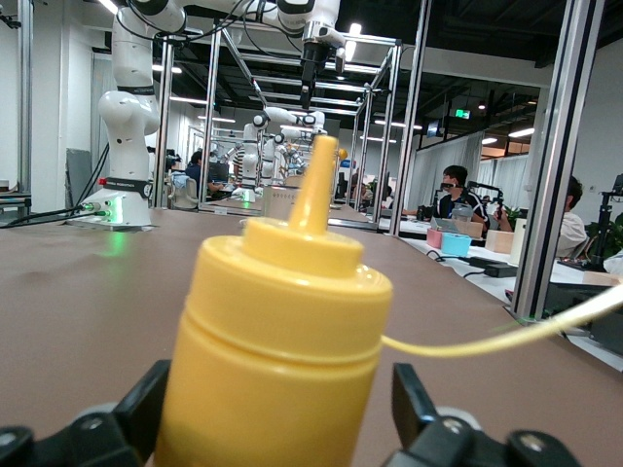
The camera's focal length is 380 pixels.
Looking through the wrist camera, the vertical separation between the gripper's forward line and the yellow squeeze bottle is 4 centimetres up.
